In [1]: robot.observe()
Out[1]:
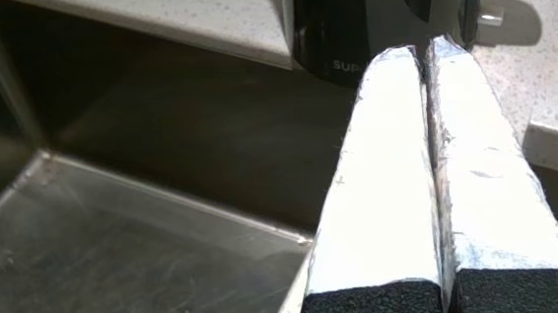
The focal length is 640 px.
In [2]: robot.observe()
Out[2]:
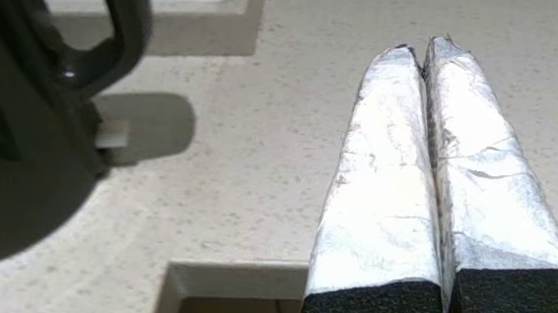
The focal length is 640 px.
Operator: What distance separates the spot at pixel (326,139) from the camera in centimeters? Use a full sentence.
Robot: The camera is separated from the spot at pixel (326,139) by 42.6 centimetres.
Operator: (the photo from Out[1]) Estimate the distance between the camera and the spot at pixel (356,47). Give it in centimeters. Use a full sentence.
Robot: The camera sees the spot at pixel (356,47) at a depth of 42.0 centimetres.
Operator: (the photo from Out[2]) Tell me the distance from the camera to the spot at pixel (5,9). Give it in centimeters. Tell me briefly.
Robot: The spot at pixel (5,9) sits 31.7 centimetres from the camera.
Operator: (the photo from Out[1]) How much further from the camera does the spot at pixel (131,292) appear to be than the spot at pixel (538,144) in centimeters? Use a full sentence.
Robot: The depth gap between the spot at pixel (538,144) and the farther spot at pixel (131,292) is 19.3 centimetres.
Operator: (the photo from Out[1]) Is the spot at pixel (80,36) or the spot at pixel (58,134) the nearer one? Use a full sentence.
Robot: Measured from the camera, the closer of the spot at pixel (80,36) and the spot at pixel (58,134) is the spot at pixel (80,36).
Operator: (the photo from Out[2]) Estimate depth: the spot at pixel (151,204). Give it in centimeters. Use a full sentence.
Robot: The spot at pixel (151,204) is at a depth of 40.6 centimetres.
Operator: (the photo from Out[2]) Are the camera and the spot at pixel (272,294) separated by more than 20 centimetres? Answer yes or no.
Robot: Yes.
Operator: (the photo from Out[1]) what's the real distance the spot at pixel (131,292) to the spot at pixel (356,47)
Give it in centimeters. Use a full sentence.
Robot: The estimated distance from the spot at pixel (356,47) to the spot at pixel (131,292) is 32.8 centimetres.
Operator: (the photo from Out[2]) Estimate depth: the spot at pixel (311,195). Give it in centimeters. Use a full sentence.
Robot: The picture puts the spot at pixel (311,195) at a depth of 39.8 centimetres.
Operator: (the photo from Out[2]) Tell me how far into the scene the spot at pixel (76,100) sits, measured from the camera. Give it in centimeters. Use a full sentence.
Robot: The estimated depth of the spot at pixel (76,100) from the camera is 36.8 centimetres.
